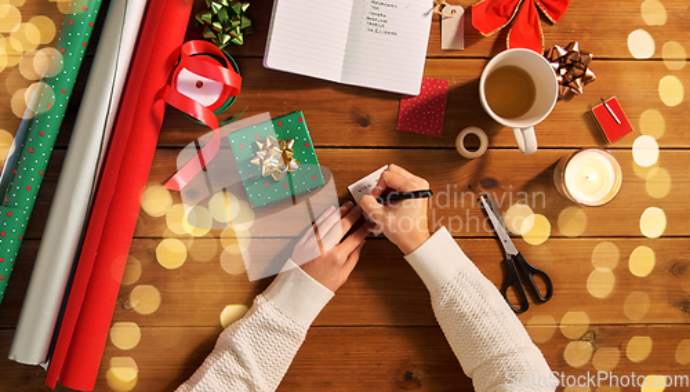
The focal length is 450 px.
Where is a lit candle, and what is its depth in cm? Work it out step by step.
Location: (588, 177)
Edges: (554, 177), (621, 177)
Size in the image = 621 - 554 = 67 px
Actual size ~ 8.0 cm
Distance = focal length * actual size / size in the image = 450 * 8.0 / 67 = 53.7 cm
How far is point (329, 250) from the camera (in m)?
0.534
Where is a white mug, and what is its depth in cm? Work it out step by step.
Location: (538, 93)
Edges: (519, 49), (529, 153)
Size in the image = sqrt((529 - 519)**2 + (153 - 49)**2) = 104 px
Actual size ~ 11.8 cm
Distance = focal length * actual size / size in the image = 450 * 11.8 / 104 = 51.1 cm
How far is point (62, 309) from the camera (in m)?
0.527
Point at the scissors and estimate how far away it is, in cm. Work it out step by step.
Location: (515, 261)
Edges: (483, 193), (540, 301)
Size in the image = sqrt((540 - 483)**2 + (301 - 193)**2) = 122 px
Actual size ~ 14.9 cm
Distance = focal length * actual size / size in the image = 450 * 14.9 / 122 = 55.0 cm
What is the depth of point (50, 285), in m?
0.510
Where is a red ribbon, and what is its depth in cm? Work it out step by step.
Location: (195, 109)
Edges: (184, 187), (209, 43)
Size in the image = sqrt((209 - 184)**2 + (187 - 43)**2) = 146 px
Actual size ~ 16.5 cm
Distance = focal length * actual size / size in the image = 450 * 16.5 / 146 = 50.9 cm
